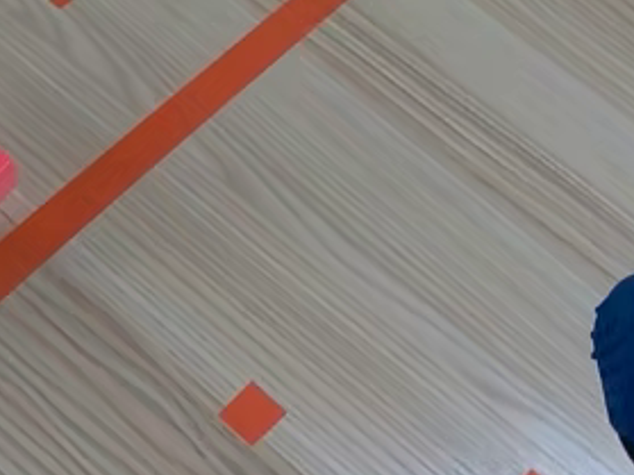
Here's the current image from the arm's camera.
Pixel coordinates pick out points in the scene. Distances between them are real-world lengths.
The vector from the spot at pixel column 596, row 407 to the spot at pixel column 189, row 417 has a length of 17.5 cm.
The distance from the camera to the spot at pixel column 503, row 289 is 39.9 cm.
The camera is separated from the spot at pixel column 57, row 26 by 41.8 cm.
